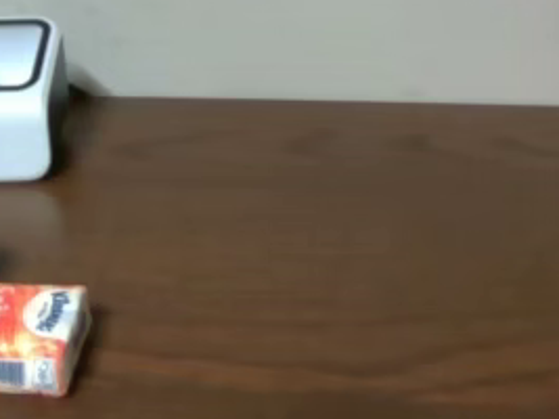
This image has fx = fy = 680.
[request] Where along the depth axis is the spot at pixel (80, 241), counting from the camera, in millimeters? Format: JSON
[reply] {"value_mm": 414}
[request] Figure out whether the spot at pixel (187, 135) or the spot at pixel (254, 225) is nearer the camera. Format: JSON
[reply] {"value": "spot at pixel (254, 225)"}
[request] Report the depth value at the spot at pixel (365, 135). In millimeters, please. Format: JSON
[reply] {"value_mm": 546}
